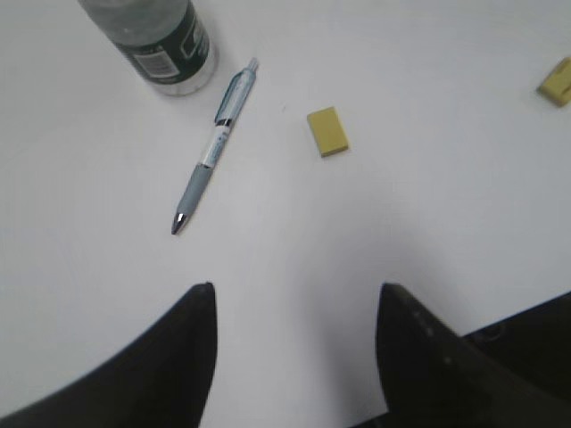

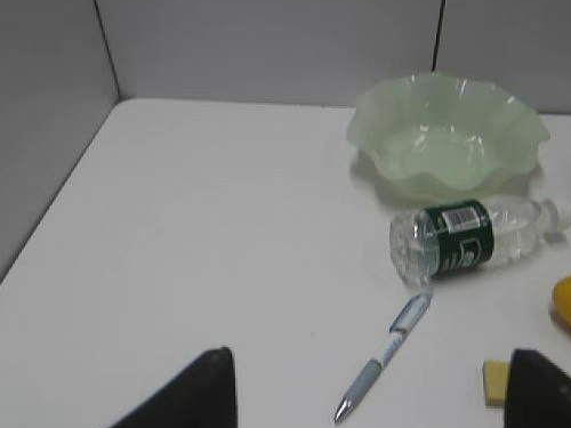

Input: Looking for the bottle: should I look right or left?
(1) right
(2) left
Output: 1
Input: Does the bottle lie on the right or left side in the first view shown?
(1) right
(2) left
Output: 2
